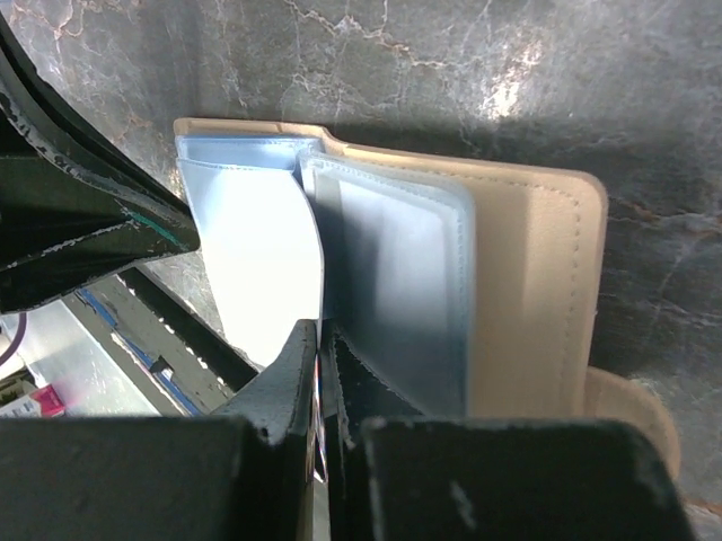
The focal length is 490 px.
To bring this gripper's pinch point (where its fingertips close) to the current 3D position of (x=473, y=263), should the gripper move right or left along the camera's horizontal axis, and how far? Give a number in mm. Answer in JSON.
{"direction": "right", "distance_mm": 39}

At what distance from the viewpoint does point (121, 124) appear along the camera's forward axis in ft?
0.714

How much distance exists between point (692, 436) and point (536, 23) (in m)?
0.091

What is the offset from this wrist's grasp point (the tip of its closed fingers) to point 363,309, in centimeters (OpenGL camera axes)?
(1.3, 0.6, -0.2)

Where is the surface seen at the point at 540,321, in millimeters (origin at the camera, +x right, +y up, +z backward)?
(41, -12, -114)

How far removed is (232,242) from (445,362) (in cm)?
9.3

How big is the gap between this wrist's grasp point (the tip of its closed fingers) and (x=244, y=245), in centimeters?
5.1

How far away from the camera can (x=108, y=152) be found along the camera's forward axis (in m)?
0.163

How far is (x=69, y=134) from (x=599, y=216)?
0.154m

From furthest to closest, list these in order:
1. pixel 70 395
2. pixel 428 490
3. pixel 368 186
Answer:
pixel 70 395 → pixel 368 186 → pixel 428 490

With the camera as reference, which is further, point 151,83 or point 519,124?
point 151,83

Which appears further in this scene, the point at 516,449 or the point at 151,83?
the point at 151,83

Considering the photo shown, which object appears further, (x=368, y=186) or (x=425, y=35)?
(x=368, y=186)

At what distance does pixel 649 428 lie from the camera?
11.0 cm

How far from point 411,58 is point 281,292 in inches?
3.80

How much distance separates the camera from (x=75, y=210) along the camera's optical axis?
15.7 cm

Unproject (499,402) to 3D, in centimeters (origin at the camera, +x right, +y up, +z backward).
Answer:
(3.6, -3.5, -13.1)

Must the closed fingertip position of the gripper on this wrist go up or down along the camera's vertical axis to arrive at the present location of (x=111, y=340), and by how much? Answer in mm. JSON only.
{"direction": "down", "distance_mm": 38}

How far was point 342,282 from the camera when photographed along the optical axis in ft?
0.507

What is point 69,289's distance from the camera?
170 millimetres

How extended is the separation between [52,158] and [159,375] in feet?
0.750

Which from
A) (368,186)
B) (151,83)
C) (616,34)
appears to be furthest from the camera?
(151,83)

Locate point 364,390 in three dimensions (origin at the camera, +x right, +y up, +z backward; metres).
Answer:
(0.001, -0.022, -0.089)

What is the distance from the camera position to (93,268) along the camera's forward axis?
0.577 ft

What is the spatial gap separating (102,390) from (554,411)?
1.561 feet

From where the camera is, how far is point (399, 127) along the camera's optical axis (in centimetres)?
12.2

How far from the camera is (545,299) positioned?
0.111 meters
